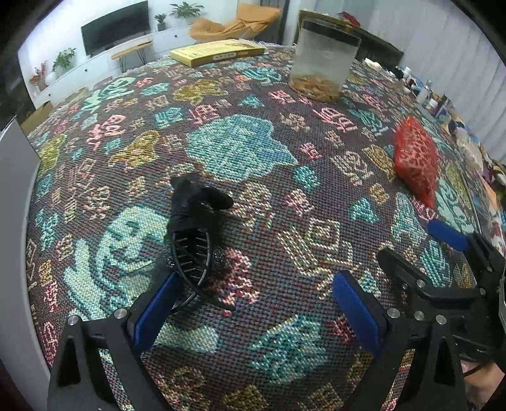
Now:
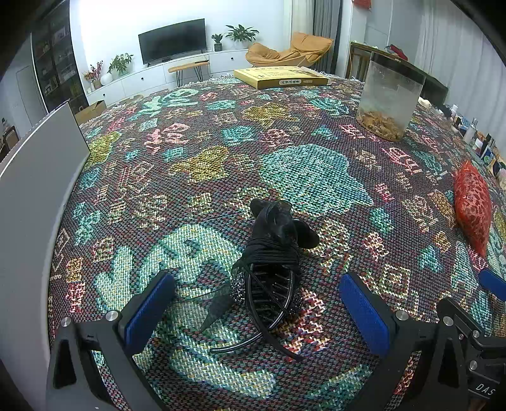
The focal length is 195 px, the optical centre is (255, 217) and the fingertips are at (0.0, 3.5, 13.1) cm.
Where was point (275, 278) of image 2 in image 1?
[196, 241]
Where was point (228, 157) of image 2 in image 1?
[159, 140]
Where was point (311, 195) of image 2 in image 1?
[233, 162]
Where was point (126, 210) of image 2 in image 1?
[77, 207]
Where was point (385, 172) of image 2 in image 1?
[313, 132]
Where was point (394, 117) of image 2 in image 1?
[330, 79]
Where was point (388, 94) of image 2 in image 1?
[322, 58]
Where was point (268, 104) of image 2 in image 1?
[199, 81]
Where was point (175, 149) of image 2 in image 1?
[114, 140]
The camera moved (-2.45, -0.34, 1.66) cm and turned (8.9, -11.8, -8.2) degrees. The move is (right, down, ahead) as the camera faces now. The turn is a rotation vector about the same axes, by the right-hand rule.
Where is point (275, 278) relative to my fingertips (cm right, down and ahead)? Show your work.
Same point in image 1: (196, 241)
Lens distortion: small
Without the rotation = (196, 241) rotated by (-8.9, 11.8, 8.2) degrees = (232, 265)
Shift in x = 232 - 275 = -43 px
Pixels from centre = 232 - 255 = -23 px
Depth = (focal length · move right - pixels from centre · move ahead) / shift = (195 · (-2.45) - (-23) · 1.66) / (-43) = (-477.75 - (-38.18)) / (-43) = -439.57 / (-43) = 10.2 cm
Right of the camera = (x - centre x) · depth / focal length = (275 - 255) · 10.2 / 195 = 1.0 cm
Down from the camera = (y - centre y) · depth / focal length = (278 - 217) · 10.2 / 195 = 3.2 cm
Offset = (right, down, depth) - fingertips = (1.0, 3.2, 10.2) - (0.0, 3.5, 13.1) = (1.0, -0.3, -2.9) cm
Between the fingers? maybe
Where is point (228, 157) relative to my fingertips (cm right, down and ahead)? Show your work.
Same point in image 1: (159, 140)
Lens distortion: too large to triangulate
Depth by eye ≈ 17.9 cm
Right of the camera ≈ -2.6 cm
Down from the camera ≈ -5.7 cm
Offset = (right, down, depth) - fingertips = (-2.6, -5.7, 17.9) - (0.0, 3.5, 13.1) = (-2.6, -9.2, 4.8) cm
Between the fingers? no
